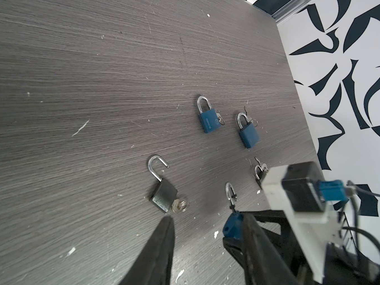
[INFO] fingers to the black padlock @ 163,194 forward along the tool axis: 12 cm
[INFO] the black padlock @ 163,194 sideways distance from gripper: left: 5 cm
